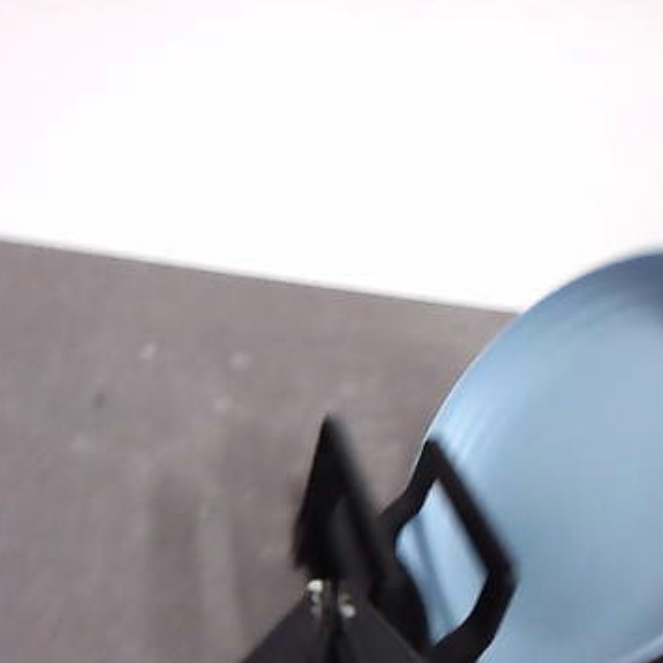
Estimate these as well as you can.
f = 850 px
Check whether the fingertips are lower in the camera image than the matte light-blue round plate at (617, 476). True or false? True.
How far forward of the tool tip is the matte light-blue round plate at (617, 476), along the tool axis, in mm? Roughly 232mm.
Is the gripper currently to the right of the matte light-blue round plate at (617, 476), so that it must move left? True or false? False.
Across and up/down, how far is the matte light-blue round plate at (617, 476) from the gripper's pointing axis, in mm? Right 126mm, down 75mm.
